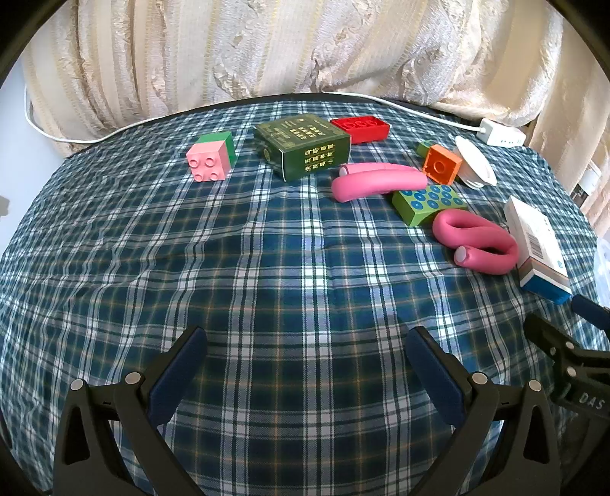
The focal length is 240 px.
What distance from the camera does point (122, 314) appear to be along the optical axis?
11.1 centimetres

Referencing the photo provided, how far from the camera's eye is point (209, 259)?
136 mm

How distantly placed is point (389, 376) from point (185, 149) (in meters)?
0.292

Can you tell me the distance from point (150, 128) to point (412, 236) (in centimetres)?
43.6

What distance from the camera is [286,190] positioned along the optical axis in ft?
0.578

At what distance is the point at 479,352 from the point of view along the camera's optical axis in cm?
10.2

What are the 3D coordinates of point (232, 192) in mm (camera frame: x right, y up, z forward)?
(-59, 53, 179)

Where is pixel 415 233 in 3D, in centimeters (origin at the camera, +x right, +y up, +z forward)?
(7.7, 1.7, 15.3)

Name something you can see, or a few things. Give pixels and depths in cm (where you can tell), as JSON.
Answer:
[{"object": "checked cloth", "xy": [313, 282], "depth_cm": 12.8}, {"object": "curtain", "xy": [267, 46]}]

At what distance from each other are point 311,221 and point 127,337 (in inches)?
5.52

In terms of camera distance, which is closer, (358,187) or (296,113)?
(358,187)

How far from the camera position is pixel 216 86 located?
0.313 meters

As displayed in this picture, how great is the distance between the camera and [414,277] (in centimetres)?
13.1

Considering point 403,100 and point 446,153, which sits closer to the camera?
point 446,153

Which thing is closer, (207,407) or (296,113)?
(207,407)

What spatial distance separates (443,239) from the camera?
139mm

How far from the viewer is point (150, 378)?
0.200ft

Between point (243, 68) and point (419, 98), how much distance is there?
12.23 inches
